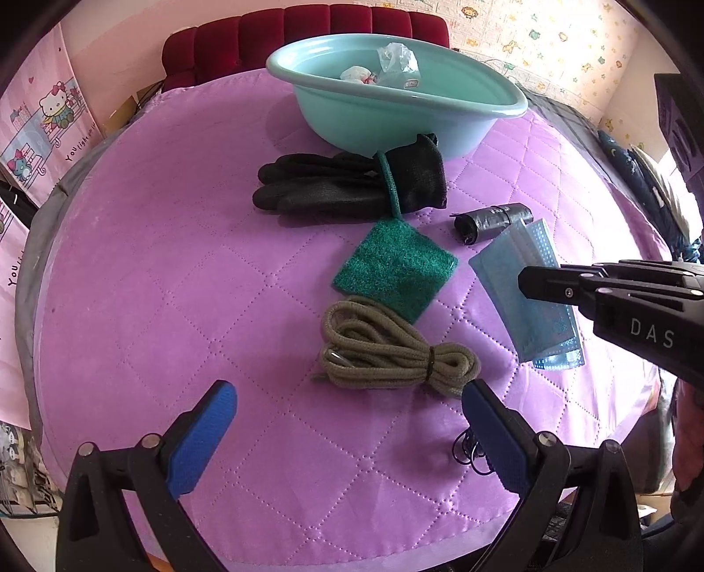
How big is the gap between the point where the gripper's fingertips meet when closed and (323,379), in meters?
0.034

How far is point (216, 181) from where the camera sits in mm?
220

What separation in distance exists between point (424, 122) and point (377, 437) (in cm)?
22.3

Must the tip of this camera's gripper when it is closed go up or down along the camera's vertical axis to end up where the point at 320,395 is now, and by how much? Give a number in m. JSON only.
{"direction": "down", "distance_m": 0.020}

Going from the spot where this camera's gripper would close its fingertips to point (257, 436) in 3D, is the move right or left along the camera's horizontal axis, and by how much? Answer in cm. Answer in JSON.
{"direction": "left", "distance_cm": 5.4}

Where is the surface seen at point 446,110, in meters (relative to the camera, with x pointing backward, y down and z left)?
(-0.137, -0.130, -0.067)

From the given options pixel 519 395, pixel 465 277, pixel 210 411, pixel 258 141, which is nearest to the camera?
pixel 210 411

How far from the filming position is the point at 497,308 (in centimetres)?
15.9

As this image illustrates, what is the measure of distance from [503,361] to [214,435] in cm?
18.1

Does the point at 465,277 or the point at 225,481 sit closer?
the point at 225,481

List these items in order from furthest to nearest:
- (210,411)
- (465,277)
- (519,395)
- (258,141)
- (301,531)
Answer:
1. (258,141)
2. (465,277)
3. (519,395)
4. (301,531)
5. (210,411)

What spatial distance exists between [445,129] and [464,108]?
0.039m

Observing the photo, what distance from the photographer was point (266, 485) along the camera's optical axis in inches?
5.18

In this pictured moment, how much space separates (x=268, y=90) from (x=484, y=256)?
15.34 inches

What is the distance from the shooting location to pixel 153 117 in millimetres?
277

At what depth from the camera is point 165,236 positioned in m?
0.193

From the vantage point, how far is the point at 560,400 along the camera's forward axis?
0.503 feet

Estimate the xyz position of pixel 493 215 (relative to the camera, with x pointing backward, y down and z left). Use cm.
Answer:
(-18.6, -7.1, -11.8)

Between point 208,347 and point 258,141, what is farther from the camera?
point 258,141

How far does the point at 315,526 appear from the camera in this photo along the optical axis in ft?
0.403

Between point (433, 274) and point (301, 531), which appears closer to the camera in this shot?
point (301, 531)

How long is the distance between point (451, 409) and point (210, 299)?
0.180 m

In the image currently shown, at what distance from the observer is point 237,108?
0.915ft

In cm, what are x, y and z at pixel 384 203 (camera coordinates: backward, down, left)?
(-18.6, -7.3, -2.7)

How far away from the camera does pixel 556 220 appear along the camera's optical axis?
218 millimetres

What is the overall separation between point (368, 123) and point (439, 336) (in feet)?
0.561

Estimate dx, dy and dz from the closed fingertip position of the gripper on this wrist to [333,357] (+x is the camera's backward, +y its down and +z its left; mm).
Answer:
(-15, -6, 7)
